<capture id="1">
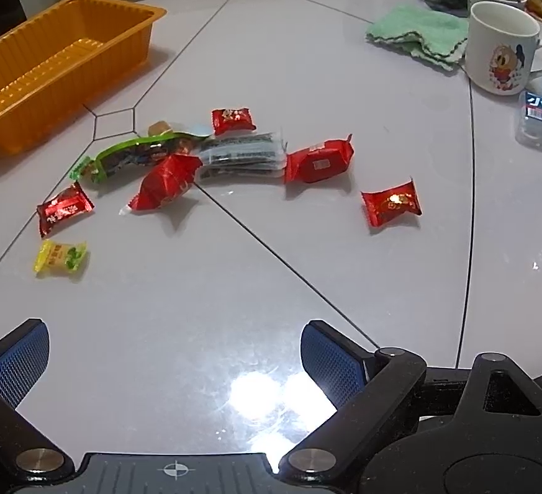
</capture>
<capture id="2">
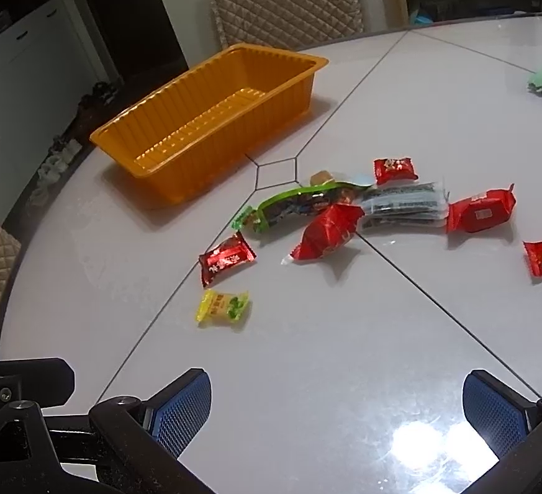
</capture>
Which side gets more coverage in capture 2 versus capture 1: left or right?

left

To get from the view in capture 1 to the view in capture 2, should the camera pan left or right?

left

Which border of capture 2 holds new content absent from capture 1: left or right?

left

